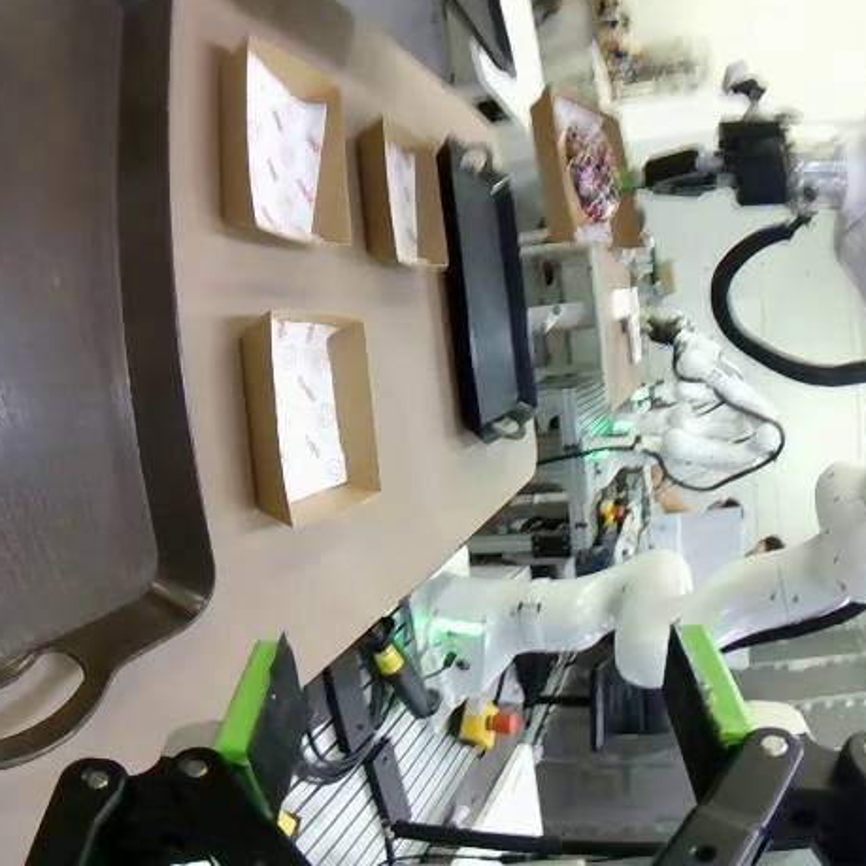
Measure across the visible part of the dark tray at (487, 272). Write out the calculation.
Physical size ≈ 40.2 cm
Edge pixels: (469, 147), (501, 436)
Size in pixels = √((501 - 469)² + (436 - 147)²) = 291 px
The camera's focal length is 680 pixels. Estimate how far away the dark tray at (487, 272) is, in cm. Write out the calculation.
Depth = focal length · physical size / size in pixels = 680 · 40.2 / 291 = 93.9 cm
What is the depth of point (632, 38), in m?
3.979
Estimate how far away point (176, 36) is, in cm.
35.8
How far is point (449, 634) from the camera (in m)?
0.991
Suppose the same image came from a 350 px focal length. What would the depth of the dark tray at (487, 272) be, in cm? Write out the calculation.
Depth = focal length · physical size / size in pixels = 350 · 40.2 / 291 = 48.4 cm
